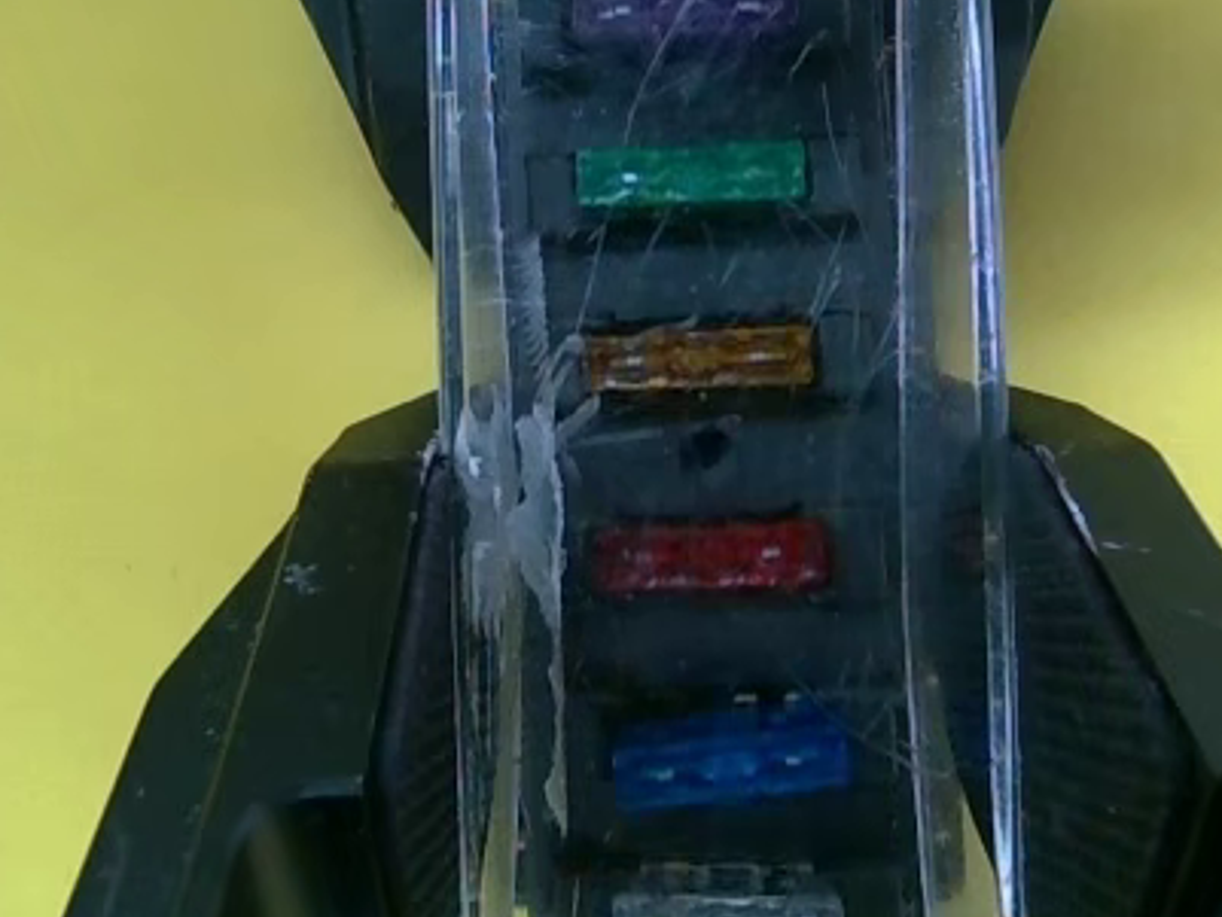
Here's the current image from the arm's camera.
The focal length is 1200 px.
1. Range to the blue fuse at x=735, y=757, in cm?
Looking through the camera, the blue fuse at x=735, y=757 is about 8.9 centimetres away.
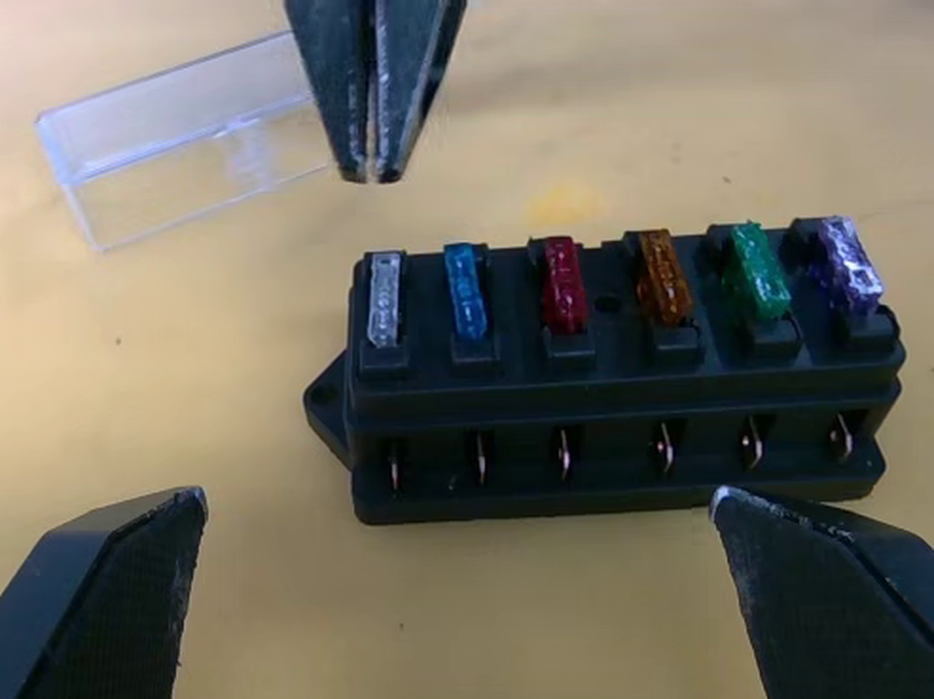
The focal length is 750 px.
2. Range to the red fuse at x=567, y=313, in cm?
Looking through the camera, the red fuse at x=567, y=313 is about 12.7 centimetres away.
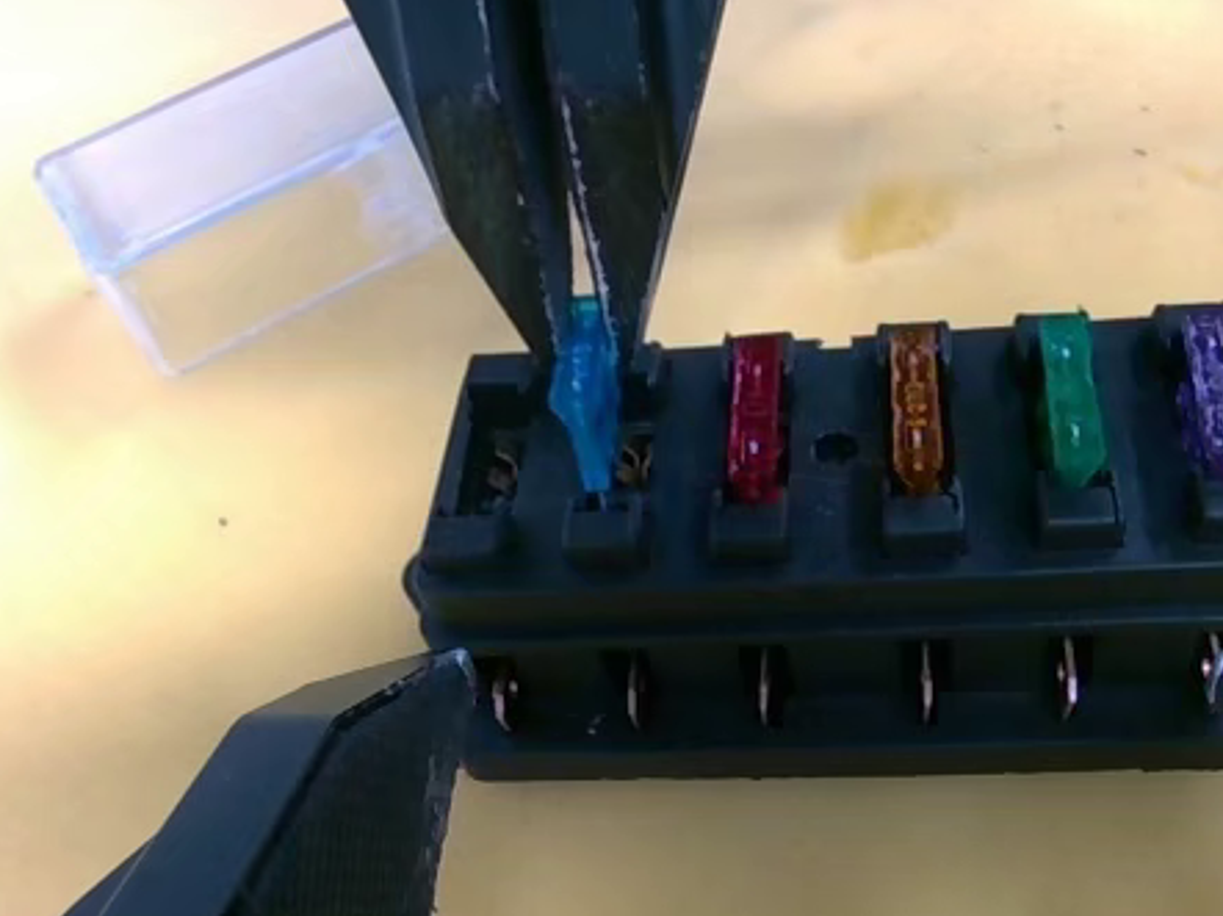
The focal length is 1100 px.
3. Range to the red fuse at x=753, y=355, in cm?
Looking through the camera, the red fuse at x=753, y=355 is about 13.1 centimetres away.
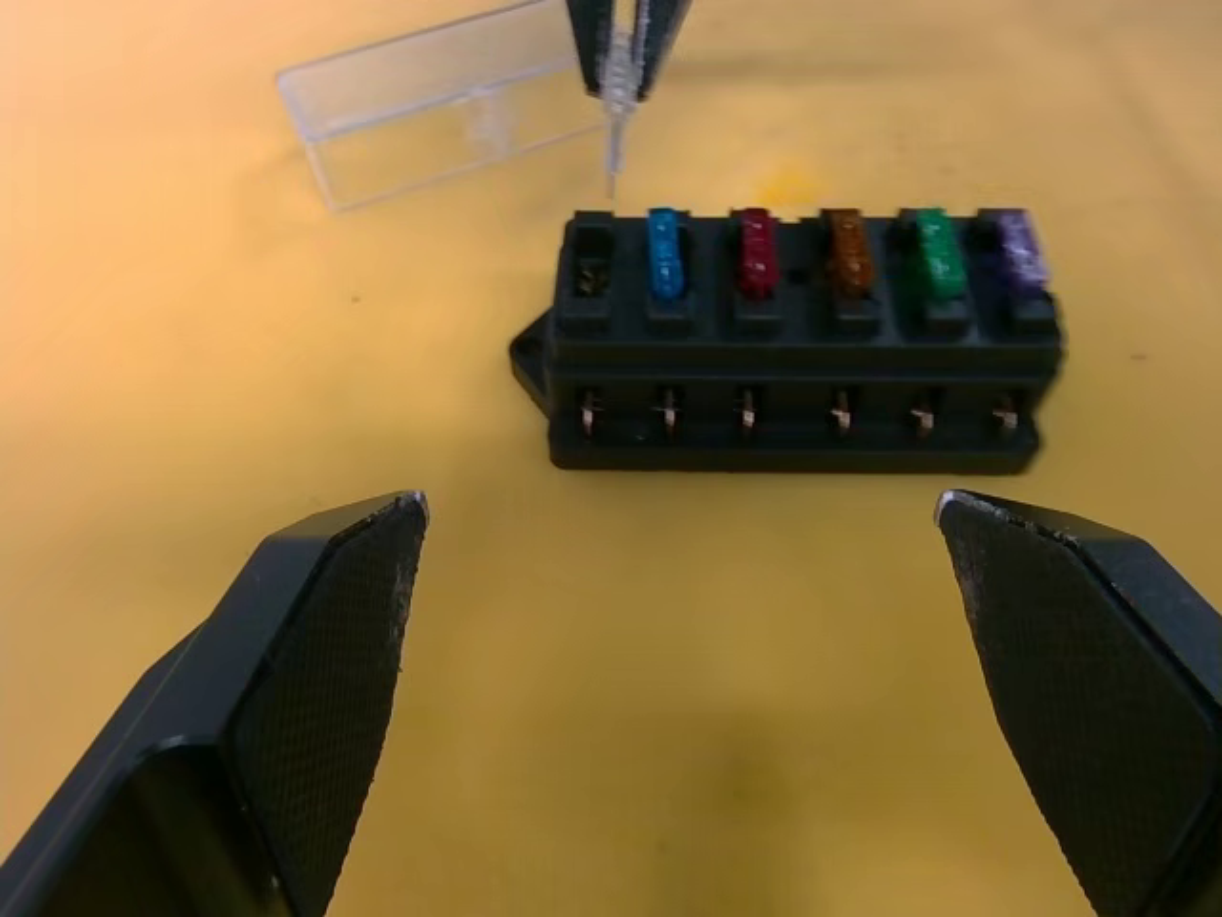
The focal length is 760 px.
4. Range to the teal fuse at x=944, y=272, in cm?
Looking through the camera, the teal fuse at x=944, y=272 is about 13.8 centimetres away.
